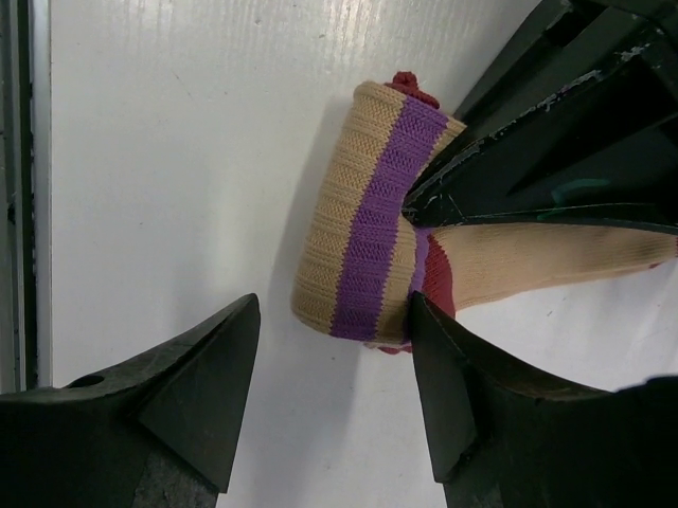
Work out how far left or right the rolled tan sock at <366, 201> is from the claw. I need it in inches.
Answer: About 0.4 inches to the right, I think.
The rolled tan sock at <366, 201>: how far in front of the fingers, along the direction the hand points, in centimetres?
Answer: Roughly 1.5 centimetres ahead of the tips.
